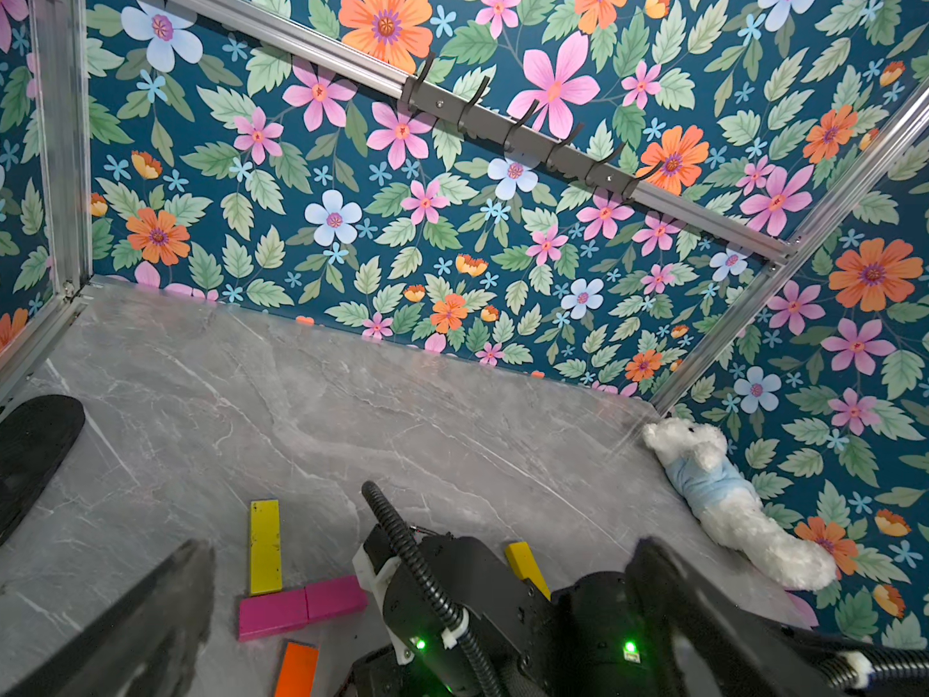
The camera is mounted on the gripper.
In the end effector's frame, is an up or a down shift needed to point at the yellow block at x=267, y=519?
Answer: Down.
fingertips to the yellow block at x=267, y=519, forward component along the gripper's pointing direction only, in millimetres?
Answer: 253 mm.
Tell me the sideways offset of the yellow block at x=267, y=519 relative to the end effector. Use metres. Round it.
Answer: 0.17 m left.
